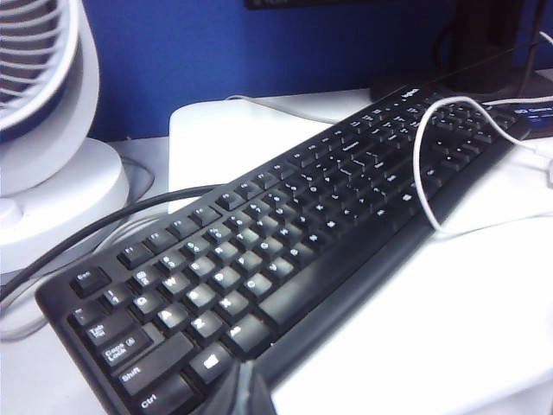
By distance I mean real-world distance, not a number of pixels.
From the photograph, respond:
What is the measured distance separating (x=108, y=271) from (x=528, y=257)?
28.0 cm

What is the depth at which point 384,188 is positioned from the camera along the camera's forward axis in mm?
296

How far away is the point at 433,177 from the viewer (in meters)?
0.306

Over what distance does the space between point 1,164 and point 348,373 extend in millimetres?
340

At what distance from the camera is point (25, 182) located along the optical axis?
0.358 meters

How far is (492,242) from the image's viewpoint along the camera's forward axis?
0.944ft

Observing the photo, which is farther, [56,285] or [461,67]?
[461,67]

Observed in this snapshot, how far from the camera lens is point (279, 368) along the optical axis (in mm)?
197

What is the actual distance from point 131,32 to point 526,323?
49.8cm

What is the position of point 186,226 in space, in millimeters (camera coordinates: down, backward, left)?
(12, -266, 66)

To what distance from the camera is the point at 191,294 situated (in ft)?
0.730

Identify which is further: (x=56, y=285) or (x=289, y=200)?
(x=289, y=200)

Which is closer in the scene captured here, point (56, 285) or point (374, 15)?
point (56, 285)

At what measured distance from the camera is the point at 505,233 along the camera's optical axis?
29.6cm

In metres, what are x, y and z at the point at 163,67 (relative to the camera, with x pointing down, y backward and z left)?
(-0.185, -0.515, 0.157)

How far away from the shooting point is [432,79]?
530 mm

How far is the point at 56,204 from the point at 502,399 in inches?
14.15

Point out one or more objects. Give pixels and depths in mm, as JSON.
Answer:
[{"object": "black keyboard", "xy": [285, 230], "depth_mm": 260}]
